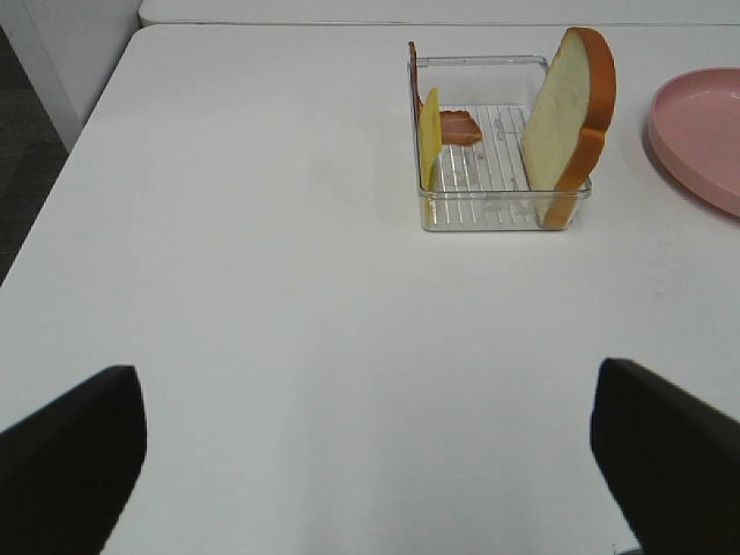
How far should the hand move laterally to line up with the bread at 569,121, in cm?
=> 15.5 centimeters to the right.
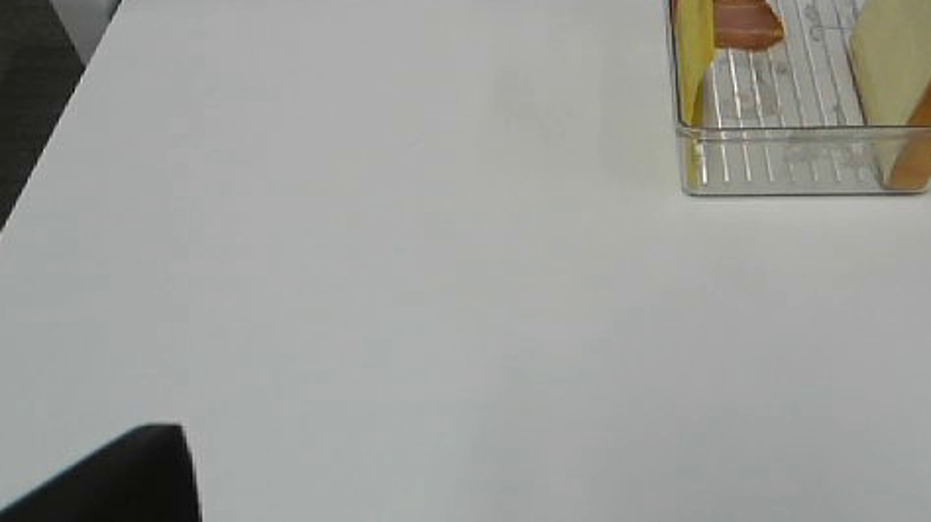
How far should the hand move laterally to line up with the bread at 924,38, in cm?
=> 16.0 centimeters to the right.
